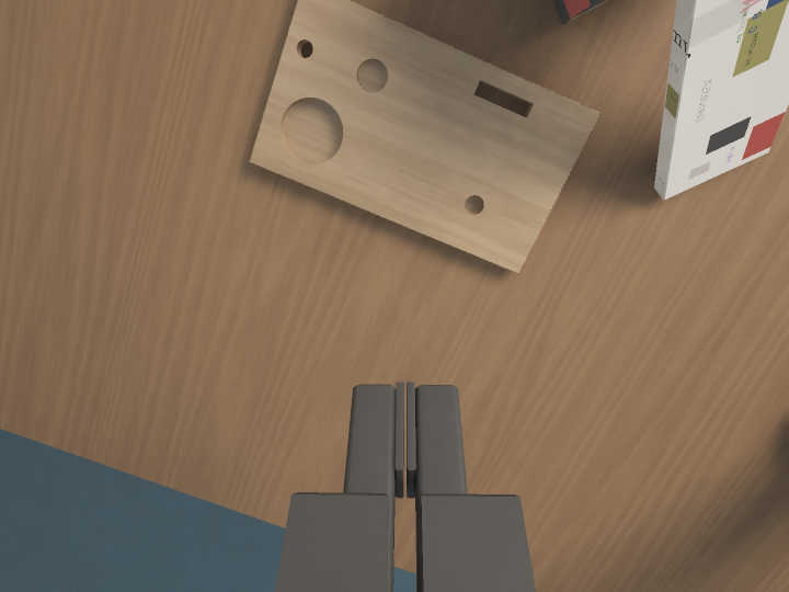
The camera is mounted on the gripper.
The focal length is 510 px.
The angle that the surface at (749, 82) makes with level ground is 44°.
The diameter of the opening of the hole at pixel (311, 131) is 3 centimeters.
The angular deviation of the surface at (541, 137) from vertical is 90°.
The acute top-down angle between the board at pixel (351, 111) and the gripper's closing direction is 22°.
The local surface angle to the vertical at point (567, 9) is 0°.
